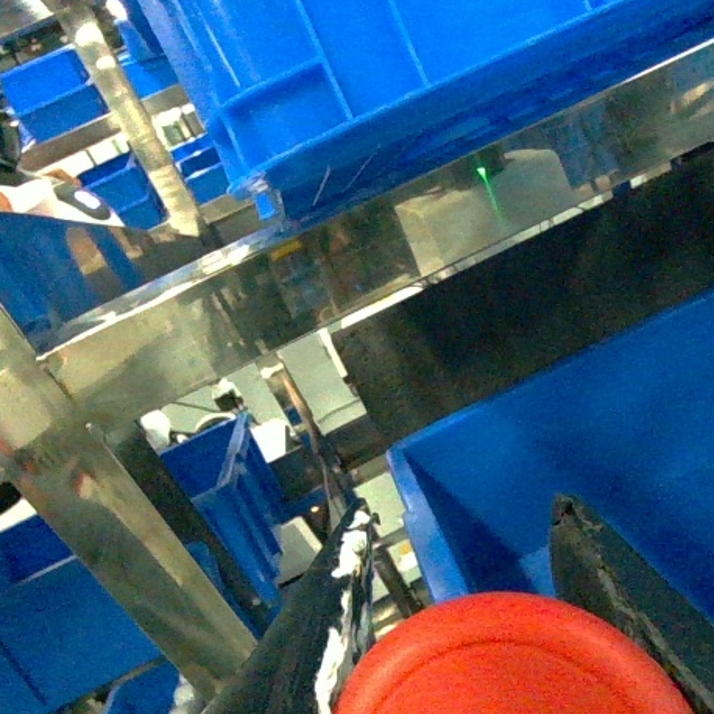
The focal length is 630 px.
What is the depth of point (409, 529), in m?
0.436
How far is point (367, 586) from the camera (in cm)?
8.5
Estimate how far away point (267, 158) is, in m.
0.201
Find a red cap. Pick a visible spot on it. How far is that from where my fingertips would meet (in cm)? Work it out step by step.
Where the fingertips would meet: pixel (462, 516), depth: about 10.0 cm
Red cap: pixel (498, 663), depth: about 6.6 cm
Ahead = object depth - fingertip depth = 6.6 - 10.0 = -3.4 cm
Right of the fingertips: about 0.1 cm
Down from the fingertips: about 0.8 cm
Total distance = sqrt(ahead^2 + right^2 + down^2) = sqrt((-3.4)^2 + 0.1^2 + 0.8^2) = 3.5 cm
